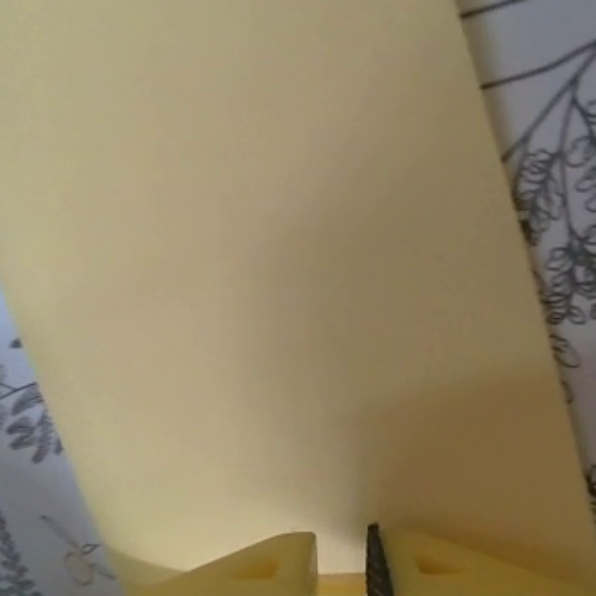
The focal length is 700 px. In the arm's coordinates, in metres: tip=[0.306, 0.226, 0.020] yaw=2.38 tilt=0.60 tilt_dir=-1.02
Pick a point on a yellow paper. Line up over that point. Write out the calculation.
Yellow paper: pixel (209, 113)
Where the gripper would land: (374, 534)
Offset right in the picture ≈ -0.024 m
Offset up in the picture ≈ 0.059 m
Picture right, in the arm's axes = (cos(yaw), sin(yaw)) = (cos(2.38), sin(2.38)) = (-0.724, 0.690)
Picture up, in the arm's axes = (-sin(yaw), cos(yaw)) = (-0.690, -0.724)
Move = offset right * picture right + offset up * picture up = -0.024 * (-0.724, 0.690) + 0.059 * (-0.690, -0.724) = (-0.023, -0.059) m
Target = tip + move = (0.306, 0.226) + (-0.023, -0.059) = (0.283, 0.167) m
Distance to move = sqrt((-0.023)^2 + (-0.059)^2) = 0.063 m
Lined up already (within 0.02 m)? 0.063 >= 0.02, so no
